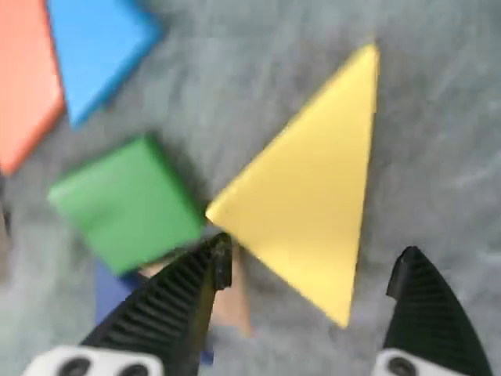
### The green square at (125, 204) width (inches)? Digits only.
1.5

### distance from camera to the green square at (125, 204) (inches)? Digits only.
4.3

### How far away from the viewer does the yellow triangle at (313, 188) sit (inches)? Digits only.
4.1

